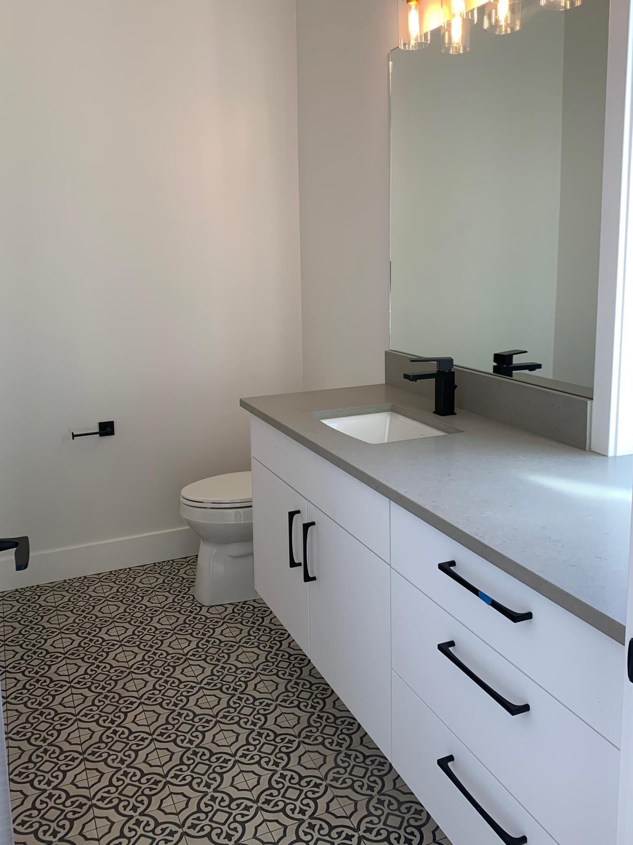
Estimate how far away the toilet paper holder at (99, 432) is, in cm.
323.3
